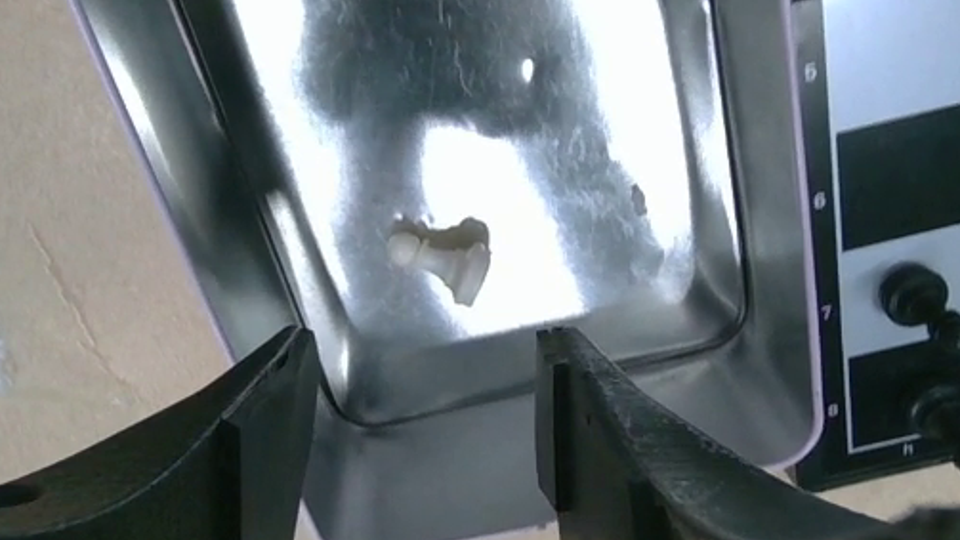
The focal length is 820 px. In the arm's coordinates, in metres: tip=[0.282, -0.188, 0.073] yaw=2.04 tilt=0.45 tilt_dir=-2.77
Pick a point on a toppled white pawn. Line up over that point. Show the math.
Toppled white pawn: pixel (459, 266)
Where the gripper would land: (435, 220)
Gap right in the image ≈ 0.006 m
Gap up in the image ≈ -0.010 m
Image right, in the arm's axes = (cos(yaw), sin(yaw)) = (cos(2.04), sin(2.04)) = (-0.452, 0.892)
Image up, in the arm's axes = (-sin(yaw), cos(yaw)) = (-0.892, -0.452)
Move = gap right * image right + gap up * image up = 0.006 * (-0.452, 0.892) + (-0.010) * (-0.892, -0.452) = (0.006, 0.010) m
Goal = tip + move = (0.282, -0.188) + (0.006, 0.010) = (0.288, -0.178) m
Distance to move = sqrt(0.006^2 + 0.010^2) = 0.012 m
Lined up before the move (within 0.02 m)? 0.012 < 0.02, so yes
